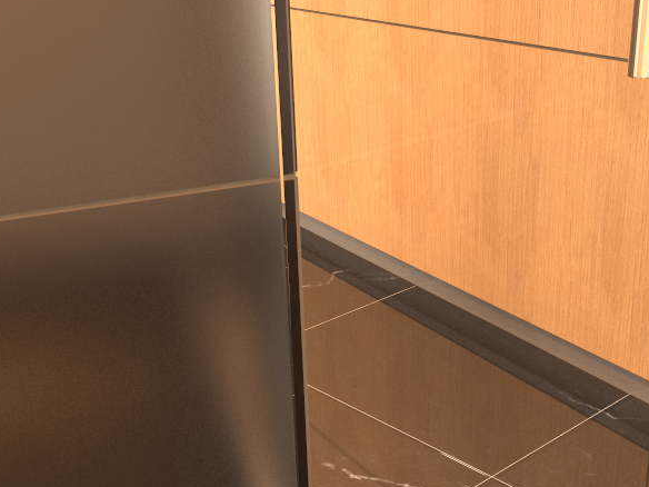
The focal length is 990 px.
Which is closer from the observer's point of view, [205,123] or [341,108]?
[341,108]

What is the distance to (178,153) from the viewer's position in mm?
1581

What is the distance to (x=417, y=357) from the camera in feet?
4.59

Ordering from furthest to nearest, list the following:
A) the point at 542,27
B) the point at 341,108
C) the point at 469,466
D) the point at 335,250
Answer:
the point at 335,250 → the point at 341,108 → the point at 469,466 → the point at 542,27

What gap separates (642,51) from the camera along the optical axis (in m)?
0.86

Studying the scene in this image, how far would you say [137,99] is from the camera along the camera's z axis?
5.03 feet

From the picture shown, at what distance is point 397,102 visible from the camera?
4.32ft

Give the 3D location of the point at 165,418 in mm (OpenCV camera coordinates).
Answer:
(-282, 309, 1718)

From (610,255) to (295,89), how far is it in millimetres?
659

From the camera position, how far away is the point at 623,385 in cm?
106

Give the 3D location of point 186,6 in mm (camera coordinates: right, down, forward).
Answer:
(-211, -359, 1517)

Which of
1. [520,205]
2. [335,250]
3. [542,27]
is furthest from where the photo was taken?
[335,250]

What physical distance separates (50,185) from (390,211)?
1.76ft

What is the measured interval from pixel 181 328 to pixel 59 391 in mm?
231

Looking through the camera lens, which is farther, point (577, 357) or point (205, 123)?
point (205, 123)

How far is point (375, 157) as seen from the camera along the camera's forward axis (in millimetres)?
1389

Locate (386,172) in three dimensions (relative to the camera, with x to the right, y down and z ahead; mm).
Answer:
(85, -97, 1373)

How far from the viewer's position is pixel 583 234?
1.07 metres

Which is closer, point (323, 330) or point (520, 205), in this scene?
point (520, 205)

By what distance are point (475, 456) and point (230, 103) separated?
26.5 inches

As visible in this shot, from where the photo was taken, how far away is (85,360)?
1631 millimetres

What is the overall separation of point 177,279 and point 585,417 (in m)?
0.77

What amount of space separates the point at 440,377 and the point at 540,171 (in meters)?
0.37
